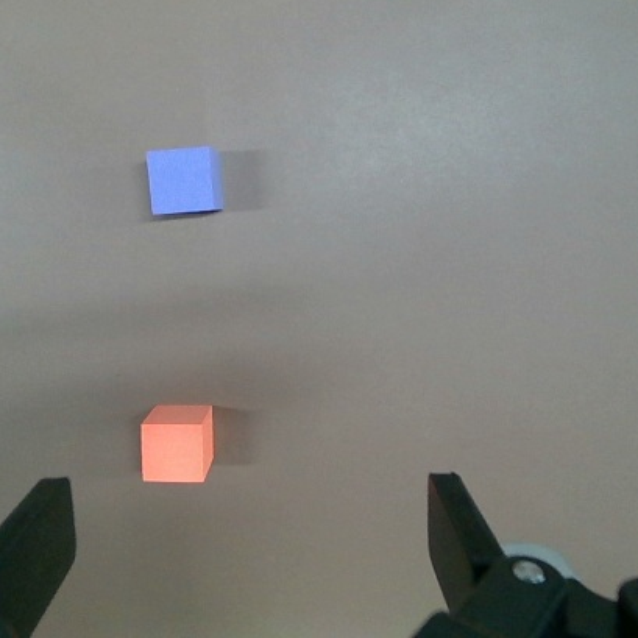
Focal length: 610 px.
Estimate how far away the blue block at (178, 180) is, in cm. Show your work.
Physical size ≈ 6.7 cm
Endpoints: (148, 183), (220, 178)
Apparent size = sqrt((220 - 148)^2 + (183 - 178)^2) = 72 px
Depth = focal length * physical size / apparent size = 610 * 6.7 / 72 = 56.8 cm
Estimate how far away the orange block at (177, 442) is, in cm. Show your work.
Physical size ≈ 7.6 cm
Endpoints: (177, 406), (177, 481)
Apparent size = 481 - 406 = 75 px
Depth = focal length * physical size / apparent size = 610 * 7.6 / 75 = 61.8 cm
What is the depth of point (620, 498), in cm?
64.5
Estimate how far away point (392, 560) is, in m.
0.67
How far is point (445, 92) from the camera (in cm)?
60.2
